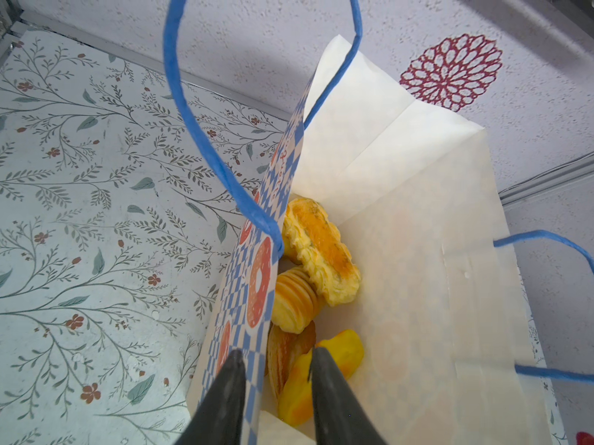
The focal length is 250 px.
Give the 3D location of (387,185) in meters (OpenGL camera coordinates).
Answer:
(0.104, 0.040, -0.299)

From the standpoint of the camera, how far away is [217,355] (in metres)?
0.21

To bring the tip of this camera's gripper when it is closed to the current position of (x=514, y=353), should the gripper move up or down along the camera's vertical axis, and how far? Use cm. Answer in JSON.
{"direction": "down", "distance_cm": 2.5}

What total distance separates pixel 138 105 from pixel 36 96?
12.8 cm

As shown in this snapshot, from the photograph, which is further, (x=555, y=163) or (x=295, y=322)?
(x=555, y=163)

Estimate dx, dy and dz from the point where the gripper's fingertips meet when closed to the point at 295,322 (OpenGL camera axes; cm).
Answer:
(0.4, -5.1, -17.6)

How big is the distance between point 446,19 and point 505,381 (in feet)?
1.49

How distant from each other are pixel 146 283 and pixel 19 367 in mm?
138

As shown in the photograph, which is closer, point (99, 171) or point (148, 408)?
point (148, 408)

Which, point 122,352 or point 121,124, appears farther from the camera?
point 121,124

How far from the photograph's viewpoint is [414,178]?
0.901 feet

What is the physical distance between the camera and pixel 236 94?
1.577ft

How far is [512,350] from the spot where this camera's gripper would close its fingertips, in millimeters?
158

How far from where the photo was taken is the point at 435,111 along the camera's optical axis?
216mm

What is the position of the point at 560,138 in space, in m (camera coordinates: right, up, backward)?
(0.582, 0.174, -0.592)

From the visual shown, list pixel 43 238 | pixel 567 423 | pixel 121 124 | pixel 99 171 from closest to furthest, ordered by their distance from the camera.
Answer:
pixel 43 238 < pixel 99 171 < pixel 121 124 < pixel 567 423

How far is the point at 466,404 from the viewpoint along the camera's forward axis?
177 millimetres

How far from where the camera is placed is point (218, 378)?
65 mm

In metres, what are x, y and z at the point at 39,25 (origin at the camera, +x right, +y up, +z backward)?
(-0.419, 0.302, -0.375)

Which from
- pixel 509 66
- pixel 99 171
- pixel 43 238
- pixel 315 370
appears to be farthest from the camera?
pixel 509 66

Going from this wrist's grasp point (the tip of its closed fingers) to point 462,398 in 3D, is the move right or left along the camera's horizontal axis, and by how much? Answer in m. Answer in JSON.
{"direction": "right", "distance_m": 0.120}

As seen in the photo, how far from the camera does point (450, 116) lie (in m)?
0.22

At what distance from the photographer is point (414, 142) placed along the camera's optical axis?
24.5 cm

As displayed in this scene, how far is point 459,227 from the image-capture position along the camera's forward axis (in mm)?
218

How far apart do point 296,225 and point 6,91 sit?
1.438 feet

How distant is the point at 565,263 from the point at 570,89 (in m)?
0.40

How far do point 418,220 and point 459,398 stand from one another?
13.9cm
